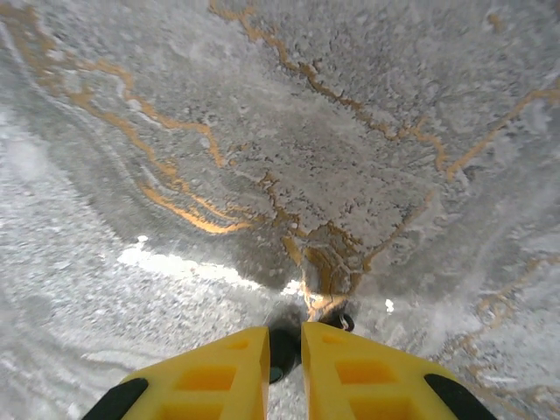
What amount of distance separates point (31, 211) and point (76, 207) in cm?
1.5

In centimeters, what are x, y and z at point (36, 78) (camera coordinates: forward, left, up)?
(8.8, 6.4, 3.4)

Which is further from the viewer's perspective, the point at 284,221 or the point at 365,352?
the point at 284,221

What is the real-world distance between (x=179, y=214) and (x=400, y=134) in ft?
0.210

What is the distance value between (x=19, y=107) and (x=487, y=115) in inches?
4.75

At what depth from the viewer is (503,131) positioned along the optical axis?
0.266 ft

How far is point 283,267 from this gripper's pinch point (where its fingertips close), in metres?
0.020

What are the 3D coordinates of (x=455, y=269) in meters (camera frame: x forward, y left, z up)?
(0.096, -0.049, -0.017)

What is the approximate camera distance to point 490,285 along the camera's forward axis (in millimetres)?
97

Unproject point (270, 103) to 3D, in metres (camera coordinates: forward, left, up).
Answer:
(0.085, 0.003, 0.026)

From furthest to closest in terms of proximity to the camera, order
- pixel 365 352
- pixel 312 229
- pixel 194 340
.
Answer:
1. pixel 194 340
2. pixel 312 229
3. pixel 365 352

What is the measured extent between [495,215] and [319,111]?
5.4 centimetres

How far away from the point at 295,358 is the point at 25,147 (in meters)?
0.102

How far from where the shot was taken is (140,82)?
0.282 feet

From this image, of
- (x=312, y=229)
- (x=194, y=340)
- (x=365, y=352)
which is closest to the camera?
(x=365, y=352)

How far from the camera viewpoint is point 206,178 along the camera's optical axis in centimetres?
9.4

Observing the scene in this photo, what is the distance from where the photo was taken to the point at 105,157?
9.5 cm

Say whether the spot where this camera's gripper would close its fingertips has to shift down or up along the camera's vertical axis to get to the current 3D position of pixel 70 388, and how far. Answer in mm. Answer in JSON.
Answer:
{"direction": "down", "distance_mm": 35}

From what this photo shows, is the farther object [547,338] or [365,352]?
[547,338]

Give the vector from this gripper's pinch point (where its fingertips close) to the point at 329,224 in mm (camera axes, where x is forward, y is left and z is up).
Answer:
(2, -12, 32)

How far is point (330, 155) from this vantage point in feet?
0.288

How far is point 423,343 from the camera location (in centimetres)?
10.7

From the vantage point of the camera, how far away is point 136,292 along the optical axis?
0.112 meters

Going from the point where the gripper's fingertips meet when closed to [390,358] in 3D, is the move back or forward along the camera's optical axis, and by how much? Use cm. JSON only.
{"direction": "back", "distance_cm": 2.4}

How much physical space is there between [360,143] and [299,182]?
1.9 centimetres

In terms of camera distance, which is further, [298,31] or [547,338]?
[547,338]

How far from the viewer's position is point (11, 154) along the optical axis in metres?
0.098
